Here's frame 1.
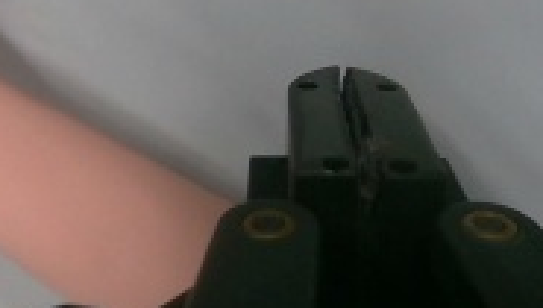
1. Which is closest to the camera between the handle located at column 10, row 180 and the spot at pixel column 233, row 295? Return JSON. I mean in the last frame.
{"estimate": "spot at pixel column 233, row 295"}
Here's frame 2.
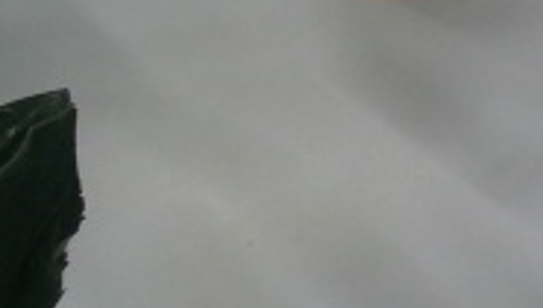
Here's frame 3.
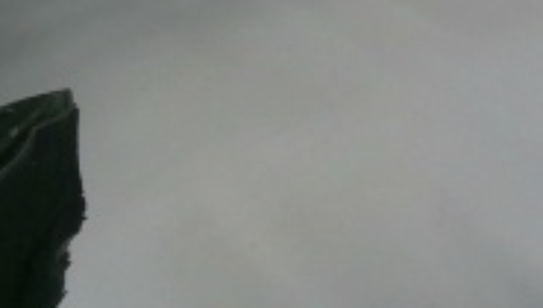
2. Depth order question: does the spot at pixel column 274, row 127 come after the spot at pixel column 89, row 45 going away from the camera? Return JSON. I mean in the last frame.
{"estimate": false}
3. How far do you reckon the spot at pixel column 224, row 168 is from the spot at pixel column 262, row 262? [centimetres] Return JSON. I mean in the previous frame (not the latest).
{"estimate_cm": 4.5}
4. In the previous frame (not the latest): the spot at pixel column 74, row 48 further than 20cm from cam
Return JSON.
{"estimate": true}
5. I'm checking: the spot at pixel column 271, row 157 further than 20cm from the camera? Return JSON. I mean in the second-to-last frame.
{"estimate": true}
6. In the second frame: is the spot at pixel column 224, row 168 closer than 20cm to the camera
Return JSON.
{"estimate": false}
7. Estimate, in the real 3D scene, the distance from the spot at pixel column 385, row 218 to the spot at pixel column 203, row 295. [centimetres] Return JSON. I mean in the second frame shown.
{"estimate_cm": 6.6}
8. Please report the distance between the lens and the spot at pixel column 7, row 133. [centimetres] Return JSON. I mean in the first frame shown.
{"estimate_cm": 9.4}
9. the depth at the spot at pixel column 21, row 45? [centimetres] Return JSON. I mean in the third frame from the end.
{"estimate_cm": 12.0}
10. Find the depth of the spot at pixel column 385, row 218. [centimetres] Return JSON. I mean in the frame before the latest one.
{"estimate_cm": 22.3}
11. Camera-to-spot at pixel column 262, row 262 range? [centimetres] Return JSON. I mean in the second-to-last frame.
{"estimate_cm": 21.7}
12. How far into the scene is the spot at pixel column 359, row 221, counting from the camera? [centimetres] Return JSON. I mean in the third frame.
{"estimate_cm": 22.6}
